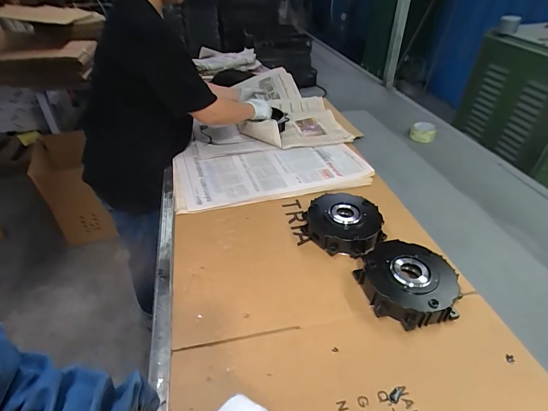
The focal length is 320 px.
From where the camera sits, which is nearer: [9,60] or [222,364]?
[222,364]

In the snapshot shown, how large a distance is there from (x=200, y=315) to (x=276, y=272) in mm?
173

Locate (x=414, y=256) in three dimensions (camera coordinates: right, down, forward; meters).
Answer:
(0.279, 0.100, 0.641)

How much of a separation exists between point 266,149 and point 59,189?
111.9 cm

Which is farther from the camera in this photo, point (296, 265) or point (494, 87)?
point (494, 87)

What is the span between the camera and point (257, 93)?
1.208 meters

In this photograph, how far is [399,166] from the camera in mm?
1104

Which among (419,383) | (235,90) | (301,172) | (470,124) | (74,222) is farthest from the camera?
(74,222)

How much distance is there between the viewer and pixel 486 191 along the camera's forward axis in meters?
0.987

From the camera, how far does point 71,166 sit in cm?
147.4

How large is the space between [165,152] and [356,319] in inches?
30.68

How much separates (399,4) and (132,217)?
4.744 feet

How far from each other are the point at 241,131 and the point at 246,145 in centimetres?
7.8

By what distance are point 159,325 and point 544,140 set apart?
1246mm

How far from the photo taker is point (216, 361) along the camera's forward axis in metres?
0.526

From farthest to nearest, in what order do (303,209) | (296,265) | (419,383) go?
(303,209), (296,265), (419,383)

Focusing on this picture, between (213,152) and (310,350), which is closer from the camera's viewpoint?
(310,350)

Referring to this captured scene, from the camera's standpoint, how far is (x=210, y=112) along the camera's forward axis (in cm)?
88.7

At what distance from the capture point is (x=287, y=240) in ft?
2.447

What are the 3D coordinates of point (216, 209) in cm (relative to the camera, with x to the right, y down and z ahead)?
(-14.4, 0.9, 81.5)

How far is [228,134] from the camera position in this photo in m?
1.129

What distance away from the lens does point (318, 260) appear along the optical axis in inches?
27.37

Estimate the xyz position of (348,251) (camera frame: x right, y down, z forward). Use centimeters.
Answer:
(16.2, 9.8, 70.0)
